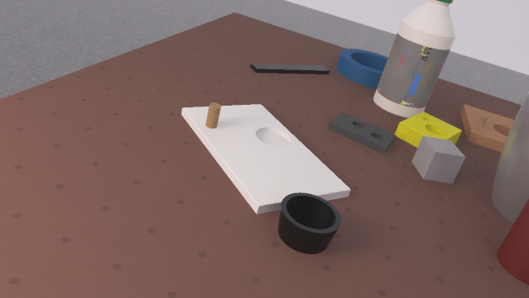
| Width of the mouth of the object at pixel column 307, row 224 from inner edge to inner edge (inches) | 1.5 inches |
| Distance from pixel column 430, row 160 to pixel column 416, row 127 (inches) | 3.2 inches |
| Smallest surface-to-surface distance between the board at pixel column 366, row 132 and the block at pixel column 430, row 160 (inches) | 1.1 inches |
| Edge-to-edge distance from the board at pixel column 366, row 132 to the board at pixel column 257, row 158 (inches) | 2.5 inches |
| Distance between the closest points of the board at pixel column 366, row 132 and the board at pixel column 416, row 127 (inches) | 0.7 inches |
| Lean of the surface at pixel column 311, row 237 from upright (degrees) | 8 degrees |
